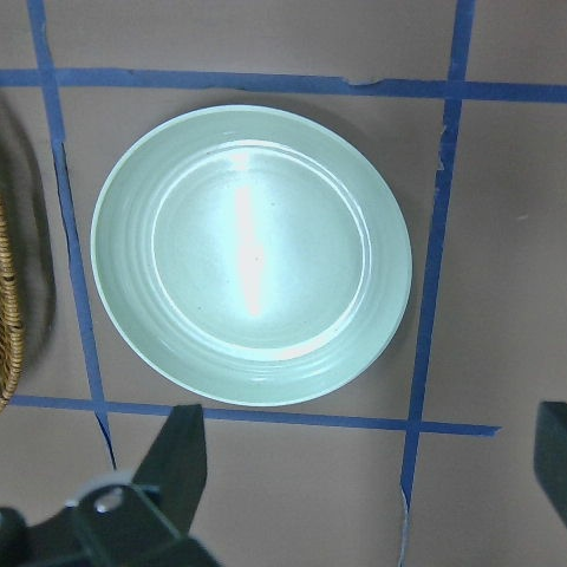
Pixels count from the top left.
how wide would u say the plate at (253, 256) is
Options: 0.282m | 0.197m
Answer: 0.197m
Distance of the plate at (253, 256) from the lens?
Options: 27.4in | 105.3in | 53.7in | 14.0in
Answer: 14.0in
